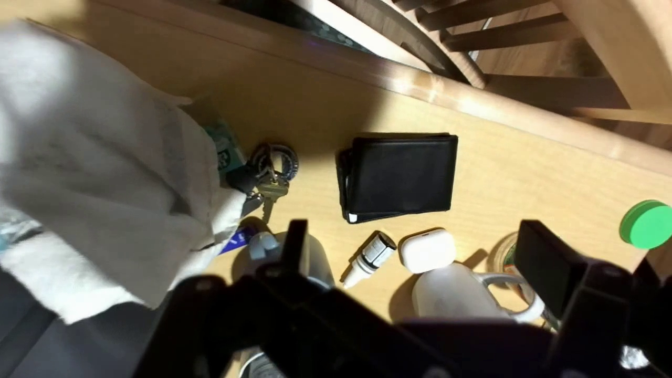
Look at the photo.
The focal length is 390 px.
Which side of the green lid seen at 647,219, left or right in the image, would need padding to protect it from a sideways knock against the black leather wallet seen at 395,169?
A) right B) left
B
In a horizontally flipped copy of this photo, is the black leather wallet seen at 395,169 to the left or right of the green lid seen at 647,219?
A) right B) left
A
